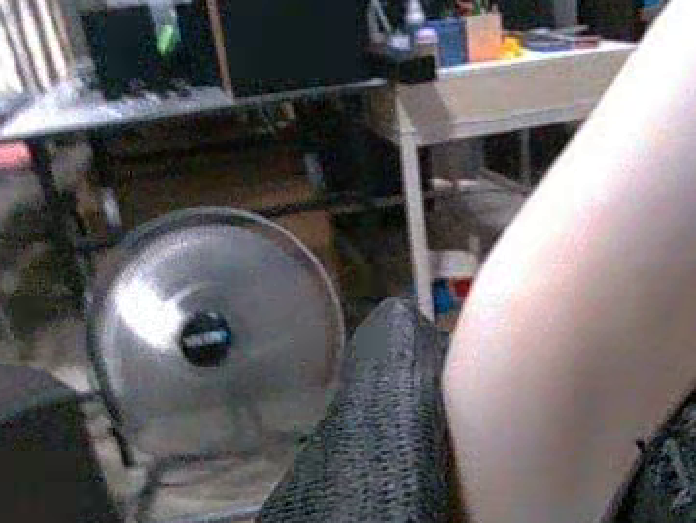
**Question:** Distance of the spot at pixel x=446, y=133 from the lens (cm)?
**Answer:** 139 cm

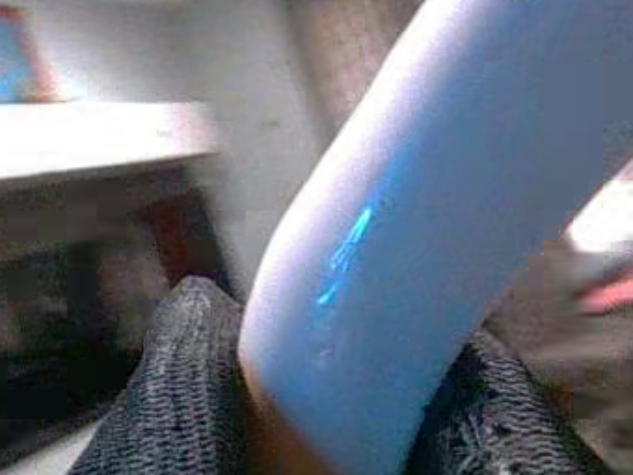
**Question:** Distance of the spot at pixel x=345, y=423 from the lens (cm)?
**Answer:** 7 cm

